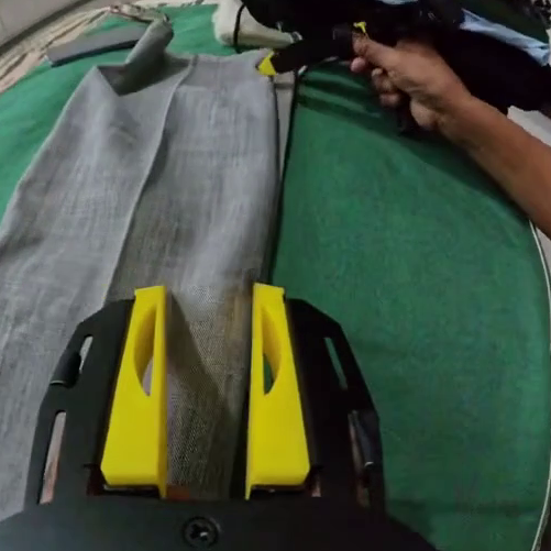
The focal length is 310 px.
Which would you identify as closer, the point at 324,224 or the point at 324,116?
the point at 324,224

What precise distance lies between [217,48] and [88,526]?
46.9cm

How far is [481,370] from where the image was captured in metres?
0.179

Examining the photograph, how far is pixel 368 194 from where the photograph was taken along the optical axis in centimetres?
24.1

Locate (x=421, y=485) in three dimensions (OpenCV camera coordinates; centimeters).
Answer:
(8.6, 11.0, 14.0)

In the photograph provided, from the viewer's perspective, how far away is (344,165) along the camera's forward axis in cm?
25.5

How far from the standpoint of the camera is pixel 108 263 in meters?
0.168

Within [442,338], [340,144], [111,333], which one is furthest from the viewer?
[340,144]

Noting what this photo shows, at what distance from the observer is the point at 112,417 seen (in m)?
0.065

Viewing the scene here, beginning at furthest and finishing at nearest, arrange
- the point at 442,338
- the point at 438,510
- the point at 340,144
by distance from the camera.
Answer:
the point at 340,144 > the point at 442,338 > the point at 438,510

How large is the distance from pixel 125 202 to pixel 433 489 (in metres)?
0.259

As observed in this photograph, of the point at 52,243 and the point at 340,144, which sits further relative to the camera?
the point at 340,144

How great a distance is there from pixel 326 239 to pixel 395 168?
113 mm

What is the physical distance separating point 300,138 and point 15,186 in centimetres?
25.6

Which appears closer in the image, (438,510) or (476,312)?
(438,510)

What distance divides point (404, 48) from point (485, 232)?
0.167 meters

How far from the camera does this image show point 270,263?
19.2cm

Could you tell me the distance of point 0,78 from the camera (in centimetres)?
32.3

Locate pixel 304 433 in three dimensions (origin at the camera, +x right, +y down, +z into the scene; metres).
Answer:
(0.008, 0.038, 0.071)

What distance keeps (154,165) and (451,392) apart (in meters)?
0.250

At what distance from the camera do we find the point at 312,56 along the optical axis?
0.245 metres

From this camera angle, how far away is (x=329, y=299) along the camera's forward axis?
18.8 centimetres

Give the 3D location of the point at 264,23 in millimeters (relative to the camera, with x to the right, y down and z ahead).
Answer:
(3, -338, 345)
